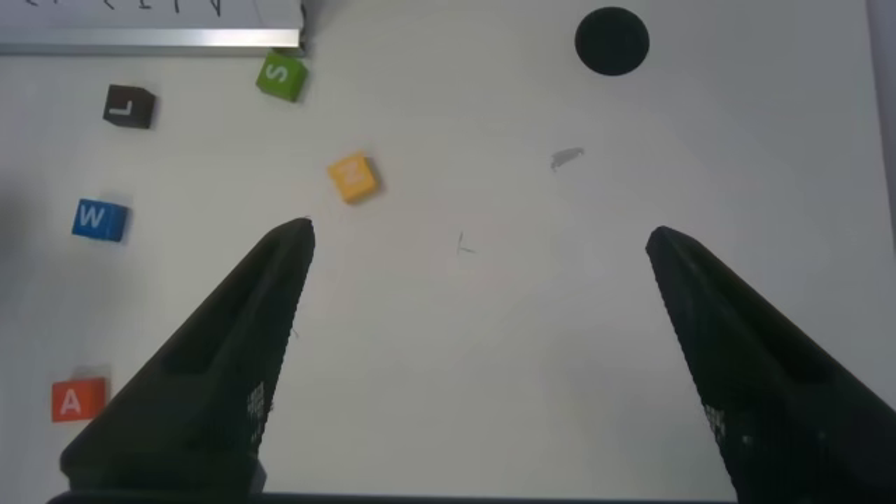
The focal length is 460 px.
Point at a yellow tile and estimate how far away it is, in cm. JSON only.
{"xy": [353, 177], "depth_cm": 34.4}
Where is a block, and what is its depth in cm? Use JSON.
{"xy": [129, 109], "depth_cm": 35.8}
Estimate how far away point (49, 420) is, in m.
0.350
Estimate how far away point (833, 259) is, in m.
0.338
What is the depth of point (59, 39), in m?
0.368
